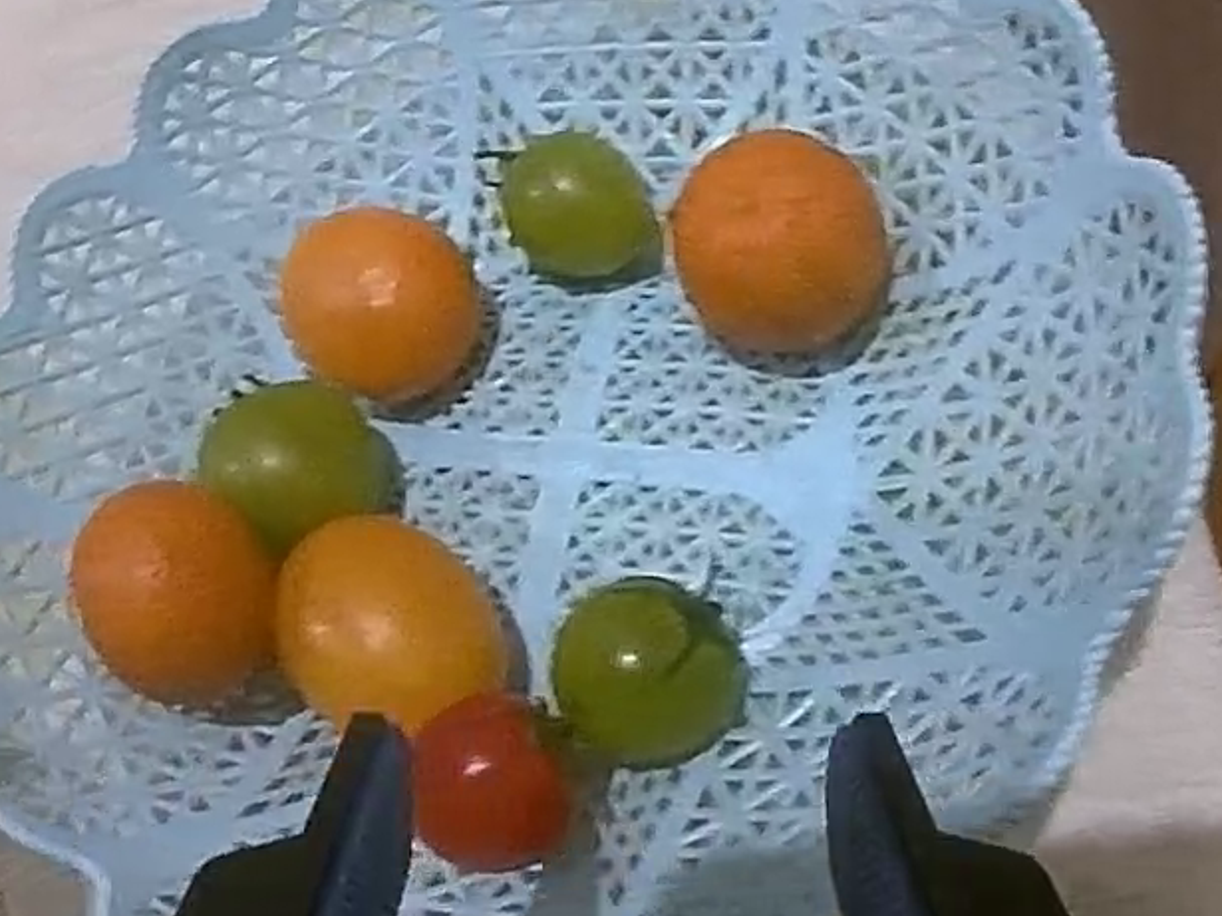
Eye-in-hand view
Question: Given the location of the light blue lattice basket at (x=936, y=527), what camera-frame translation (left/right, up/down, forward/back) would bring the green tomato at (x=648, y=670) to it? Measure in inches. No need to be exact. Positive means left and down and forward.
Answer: (-2, -1, +1)

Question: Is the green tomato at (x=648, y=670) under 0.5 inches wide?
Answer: No.

